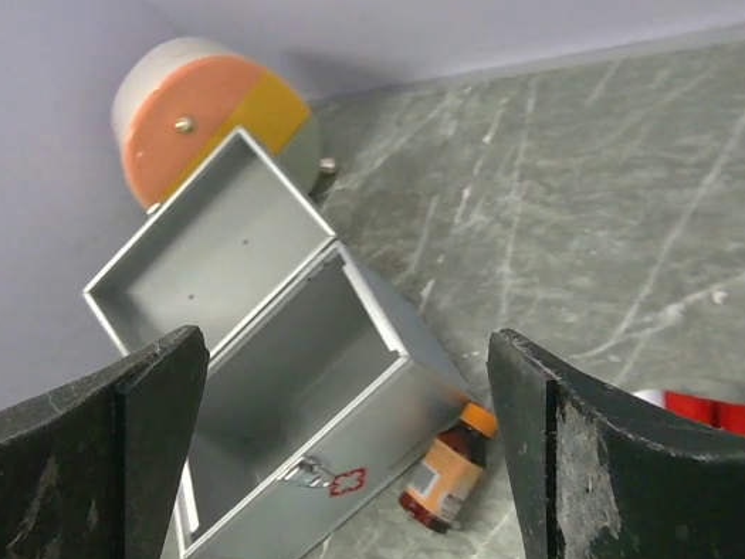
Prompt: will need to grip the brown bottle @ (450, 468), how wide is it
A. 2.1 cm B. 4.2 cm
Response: B

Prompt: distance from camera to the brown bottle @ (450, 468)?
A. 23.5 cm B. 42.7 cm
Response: B

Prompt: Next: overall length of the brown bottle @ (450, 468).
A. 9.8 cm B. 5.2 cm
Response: A

